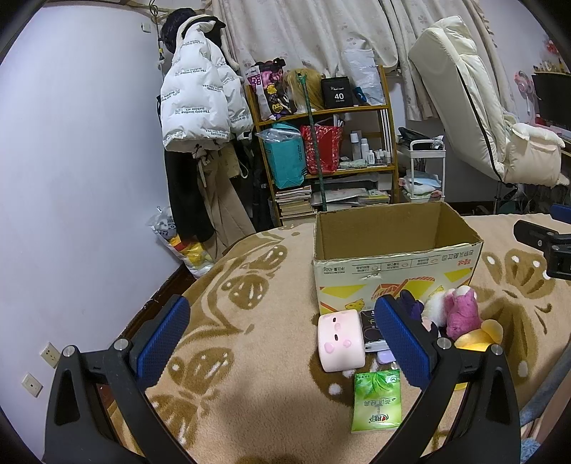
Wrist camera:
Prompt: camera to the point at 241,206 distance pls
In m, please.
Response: 1.144 meters, roughly.

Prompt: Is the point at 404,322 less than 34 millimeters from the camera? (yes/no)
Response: no

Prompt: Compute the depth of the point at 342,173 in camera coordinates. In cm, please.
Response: Looks like 107.2 centimeters.

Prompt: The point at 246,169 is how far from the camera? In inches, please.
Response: The point at 246,169 sits about 47.3 inches away.

